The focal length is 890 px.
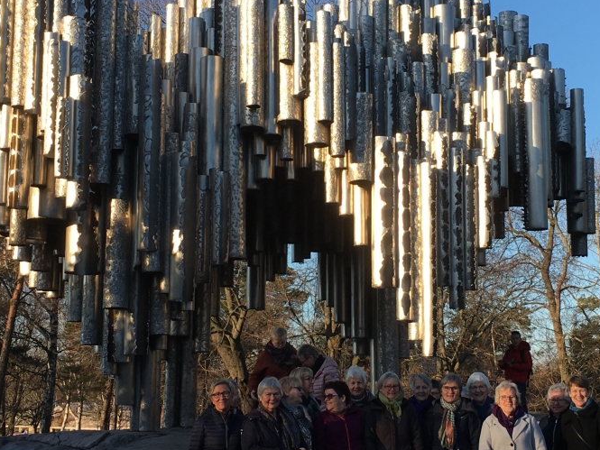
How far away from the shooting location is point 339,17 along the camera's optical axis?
1178 centimetres

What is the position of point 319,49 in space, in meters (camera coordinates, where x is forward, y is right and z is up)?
(9.90, 0.22, 1.96)

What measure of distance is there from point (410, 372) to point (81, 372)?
1487 cm

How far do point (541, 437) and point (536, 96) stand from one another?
20.9 ft

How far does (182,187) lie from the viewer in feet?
31.6

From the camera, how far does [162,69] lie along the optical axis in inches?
405

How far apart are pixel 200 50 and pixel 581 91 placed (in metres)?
5.32

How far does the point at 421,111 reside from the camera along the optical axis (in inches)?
427

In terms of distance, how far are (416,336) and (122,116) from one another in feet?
13.4

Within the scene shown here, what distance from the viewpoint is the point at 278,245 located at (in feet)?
47.2

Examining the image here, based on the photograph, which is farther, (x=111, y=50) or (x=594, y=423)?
(x=111, y=50)

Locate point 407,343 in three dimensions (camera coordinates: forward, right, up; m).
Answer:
(12.35, 1.50, -1.65)

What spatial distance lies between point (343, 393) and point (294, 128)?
4.45 m

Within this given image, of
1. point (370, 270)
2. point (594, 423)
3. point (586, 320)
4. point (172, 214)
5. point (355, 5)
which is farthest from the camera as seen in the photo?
point (586, 320)

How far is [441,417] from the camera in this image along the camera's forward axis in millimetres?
6780

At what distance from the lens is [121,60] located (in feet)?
32.1

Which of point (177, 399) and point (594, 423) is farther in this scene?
point (177, 399)

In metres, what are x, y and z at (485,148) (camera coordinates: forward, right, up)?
(10.91, 2.29, 0.95)

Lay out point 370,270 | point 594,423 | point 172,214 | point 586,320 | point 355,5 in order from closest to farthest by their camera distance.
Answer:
point 594,423 < point 172,214 < point 355,5 < point 370,270 < point 586,320

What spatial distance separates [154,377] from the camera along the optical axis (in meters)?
10.7

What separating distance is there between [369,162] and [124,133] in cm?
277

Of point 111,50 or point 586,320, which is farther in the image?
point 586,320

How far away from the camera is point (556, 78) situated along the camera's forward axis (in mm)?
12233
